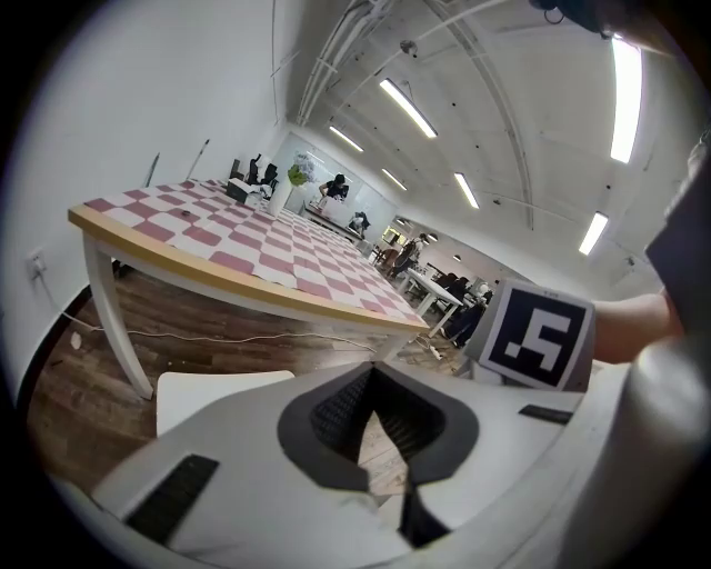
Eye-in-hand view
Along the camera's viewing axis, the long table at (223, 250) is 0.28 m out.
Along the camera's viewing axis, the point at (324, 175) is 4.15 m out.
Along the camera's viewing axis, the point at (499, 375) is 0.09 m out.
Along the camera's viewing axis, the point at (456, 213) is 4.30 m out.
